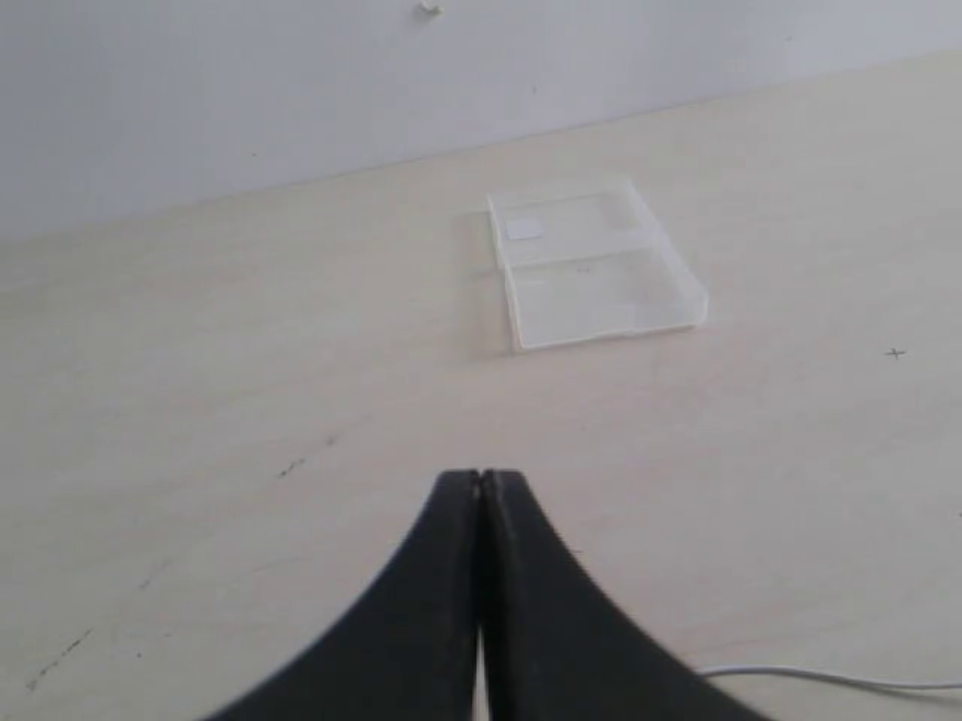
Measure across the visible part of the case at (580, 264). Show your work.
Physical size ≈ 11.7 cm
Opposite edges: (503, 278), (675, 249)
Size in pixels = √((675 − 503)² + (278 − 249)²) = 174 px
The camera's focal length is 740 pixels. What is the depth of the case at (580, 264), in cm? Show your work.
Distance = focal length × physical size ÷ size in pixels = 740 × 11.7 ÷ 174 = 49.8 cm
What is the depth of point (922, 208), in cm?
50.7
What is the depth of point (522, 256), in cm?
51.4
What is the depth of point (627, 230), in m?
0.526
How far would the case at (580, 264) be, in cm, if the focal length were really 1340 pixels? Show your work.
Distance = focal length × physical size ÷ size in pixels = 1340 × 11.7 ÷ 174 = 90.1 cm
